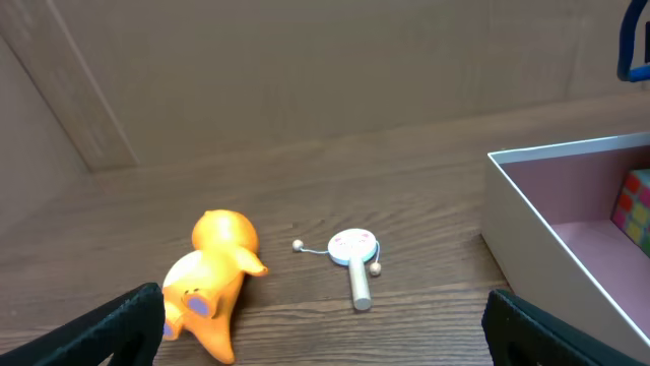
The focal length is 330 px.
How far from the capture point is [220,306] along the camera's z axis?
251 mm

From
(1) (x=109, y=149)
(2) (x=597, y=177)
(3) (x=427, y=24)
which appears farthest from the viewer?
(1) (x=109, y=149)

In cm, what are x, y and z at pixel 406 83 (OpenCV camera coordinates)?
(13.5, -16.9, 55.6)

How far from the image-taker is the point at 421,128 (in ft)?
1.856

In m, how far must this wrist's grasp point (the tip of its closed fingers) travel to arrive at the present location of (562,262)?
0.168

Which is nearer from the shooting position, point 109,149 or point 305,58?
point 305,58

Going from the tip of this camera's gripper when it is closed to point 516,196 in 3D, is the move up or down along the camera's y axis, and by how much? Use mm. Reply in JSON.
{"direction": "up", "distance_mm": 24}

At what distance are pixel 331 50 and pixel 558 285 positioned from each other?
1.482 ft

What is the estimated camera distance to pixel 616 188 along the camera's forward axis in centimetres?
29.7

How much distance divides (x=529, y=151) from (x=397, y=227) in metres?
0.149

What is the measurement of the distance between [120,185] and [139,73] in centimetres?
20.2

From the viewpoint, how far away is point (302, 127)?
1.968 ft

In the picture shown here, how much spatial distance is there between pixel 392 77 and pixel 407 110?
65mm

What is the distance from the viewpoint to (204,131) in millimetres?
608

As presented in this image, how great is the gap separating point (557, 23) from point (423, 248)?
0.443m

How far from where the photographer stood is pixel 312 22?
50.9 cm

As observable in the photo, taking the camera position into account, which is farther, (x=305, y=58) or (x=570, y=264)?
(x=305, y=58)

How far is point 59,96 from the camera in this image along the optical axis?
0.579m

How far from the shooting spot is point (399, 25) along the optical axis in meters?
0.510

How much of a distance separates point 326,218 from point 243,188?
164mm

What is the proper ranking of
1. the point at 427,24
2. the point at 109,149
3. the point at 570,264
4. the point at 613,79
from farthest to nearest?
1. the point at 109,149
2. the point at 613,79
3. the point at 427,24
4. the point at 570,264

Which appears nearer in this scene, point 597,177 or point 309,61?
point 597,177

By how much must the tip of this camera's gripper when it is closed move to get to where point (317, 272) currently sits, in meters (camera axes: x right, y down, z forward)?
(-0.009, 0.055, 0.233)

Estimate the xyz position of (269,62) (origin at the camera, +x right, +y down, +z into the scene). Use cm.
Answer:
(-9.4, -19.9, 54.1)

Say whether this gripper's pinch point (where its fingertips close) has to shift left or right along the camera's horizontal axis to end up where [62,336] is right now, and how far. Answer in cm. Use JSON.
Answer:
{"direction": "left", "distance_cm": 5.0}

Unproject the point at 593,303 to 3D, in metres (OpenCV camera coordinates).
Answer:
(0.135, 0.061, 0.165)

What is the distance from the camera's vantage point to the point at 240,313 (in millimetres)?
302
